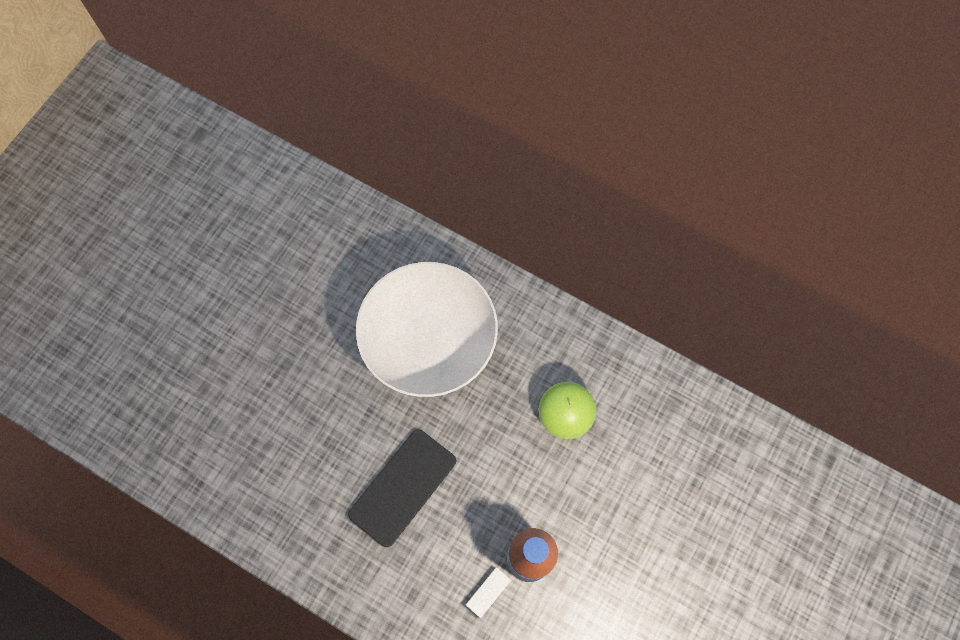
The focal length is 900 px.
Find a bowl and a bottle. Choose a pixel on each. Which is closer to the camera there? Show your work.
Bowl: at (426, 329), depth ≈ 131.0 cm
Bottle: at (532, 555), depth ≈ 106.4 cm
Compare the depths: 106.4 < 131.0
Closer: bottle
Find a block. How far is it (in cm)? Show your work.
Position in the image: (488, 592)
Edges: (473, 611), (503, 573)
Size in the image = √((503 − 473)² + (611 − 573)²) = 48 px
Real size ≈ 6.1 cm
Distance = focal length × real size / size in the image = 900 × 6.1 / 48 = 114.4 cm
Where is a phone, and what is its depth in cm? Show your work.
Position in the image: (402, 488)
Edges: (367, 532), (438, 443)
Size in the image = √((438 − 367)² + (532 − 443)²) = 114 px
Real size ≈ 15.3 cm
Distance = focal length × real size / size in the image = 900 × 15.3 / 114 = 120.8 cm
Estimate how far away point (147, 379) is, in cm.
129.0
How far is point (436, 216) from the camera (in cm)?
214.5
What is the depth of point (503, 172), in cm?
218.2
